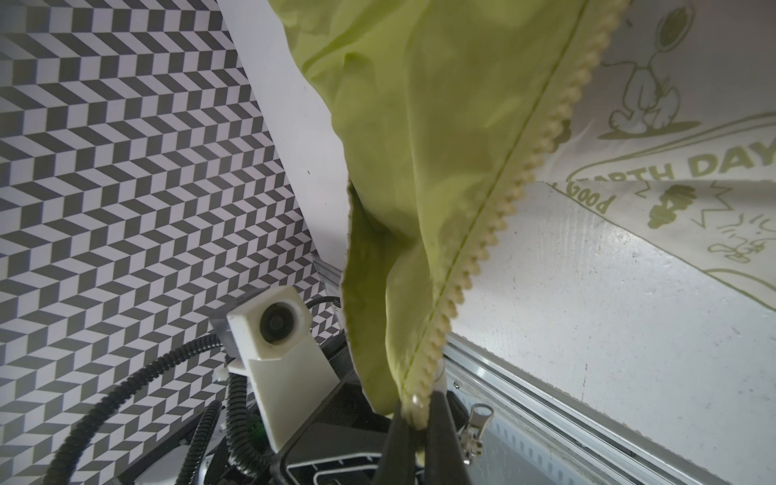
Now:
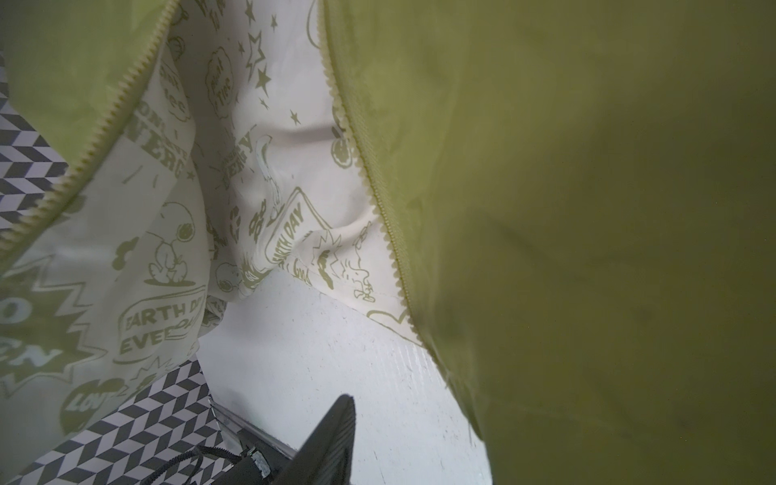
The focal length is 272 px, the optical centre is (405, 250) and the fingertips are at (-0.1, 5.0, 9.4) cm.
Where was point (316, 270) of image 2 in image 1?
[647, 205]
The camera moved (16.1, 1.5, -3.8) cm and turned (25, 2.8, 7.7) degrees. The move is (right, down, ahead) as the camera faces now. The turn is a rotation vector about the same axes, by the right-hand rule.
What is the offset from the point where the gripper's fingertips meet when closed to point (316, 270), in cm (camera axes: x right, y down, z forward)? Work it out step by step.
Match in image 1: (647, 205)
Lens distortion: small
With the camera's turn undone = (647, 205) rotated by (-25, -2.8, -7.7) degrees = (624, 294)
Shift in x = 624 - 316 = 308 px
Pixels from centre = 624 - 405 = 219 px
Depth = (focal length · move right - pixels from centre · move ahead) / shift = (272 · 16.1 - 219 · (-3.8)) / 308 = (4379.2 - (-832.2)) / 308 = 5211.4 / 308 = 16.9 cm
Right of the camera = (x - centre x) · depth / focal length = (316 - 405) · 16.9 / 272 = -5.5 cm
Down from the camera = (y - centre y) · depth / focal length = (270 - 250) · 16.9 / 272 = 1.2 cm
From the fingertips = (right, down, depth) - fingertips = (-5.5, 1.2, 16.9) - (-0.1, 5.0, 9.4) = (-5.4, -3.8, 7.5) cm
Would closing now pinch that exact spot? no
